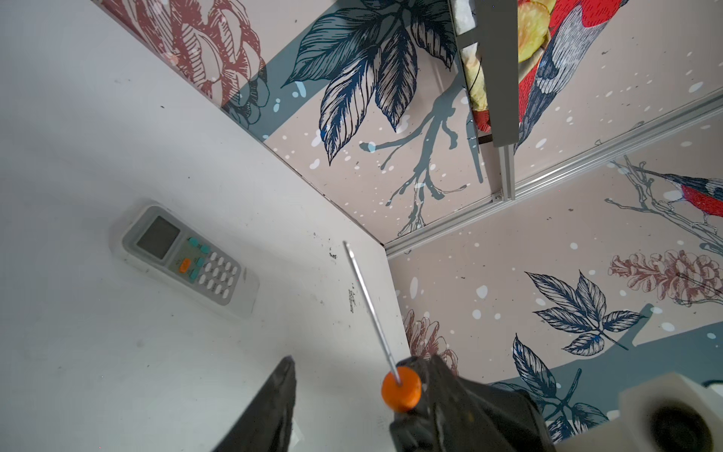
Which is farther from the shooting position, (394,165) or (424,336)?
(424,336)

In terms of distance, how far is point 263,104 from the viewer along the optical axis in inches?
17.56

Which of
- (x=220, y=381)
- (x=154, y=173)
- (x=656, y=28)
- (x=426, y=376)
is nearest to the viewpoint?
(x=426, y=376)

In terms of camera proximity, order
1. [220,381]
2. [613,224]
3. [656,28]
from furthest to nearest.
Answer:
[613,224], [656,28], [220,381]

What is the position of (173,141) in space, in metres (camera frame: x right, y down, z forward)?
(-0.216, -0.084, 0.293)

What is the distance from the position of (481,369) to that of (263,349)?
1.980ft

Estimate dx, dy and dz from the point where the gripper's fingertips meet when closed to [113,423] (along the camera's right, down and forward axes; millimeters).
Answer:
(-162, 75, 74)

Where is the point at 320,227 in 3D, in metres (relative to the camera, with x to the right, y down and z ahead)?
(-0.082, 0.013, 0.522)

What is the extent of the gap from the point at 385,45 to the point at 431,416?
469mm

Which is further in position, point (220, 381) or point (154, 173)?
point (154, 173)

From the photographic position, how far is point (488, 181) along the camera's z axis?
74.4 cm

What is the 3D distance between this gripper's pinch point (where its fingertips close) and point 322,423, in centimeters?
30.1

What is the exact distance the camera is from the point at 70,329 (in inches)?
6.58

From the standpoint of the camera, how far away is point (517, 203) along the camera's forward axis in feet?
2.53

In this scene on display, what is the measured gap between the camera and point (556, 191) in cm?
72.8

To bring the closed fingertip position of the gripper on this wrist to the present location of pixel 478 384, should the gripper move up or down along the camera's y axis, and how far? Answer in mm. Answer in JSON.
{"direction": "down", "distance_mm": 38}

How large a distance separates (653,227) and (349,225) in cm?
71.5

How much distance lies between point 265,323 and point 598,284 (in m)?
0.74

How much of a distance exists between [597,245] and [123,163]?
908 millimetres

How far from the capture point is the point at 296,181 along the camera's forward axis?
1.660 feet

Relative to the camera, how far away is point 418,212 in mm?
805

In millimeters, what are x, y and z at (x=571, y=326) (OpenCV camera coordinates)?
(497, 234, 596)

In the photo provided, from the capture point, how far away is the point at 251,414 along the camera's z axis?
0.220 feet

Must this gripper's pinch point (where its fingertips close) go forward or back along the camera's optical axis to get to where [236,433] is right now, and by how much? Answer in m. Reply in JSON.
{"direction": "back", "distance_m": 0.032}

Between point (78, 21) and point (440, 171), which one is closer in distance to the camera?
point (78, 21)

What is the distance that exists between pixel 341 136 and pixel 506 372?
0.66m

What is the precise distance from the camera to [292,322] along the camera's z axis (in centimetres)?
34.8
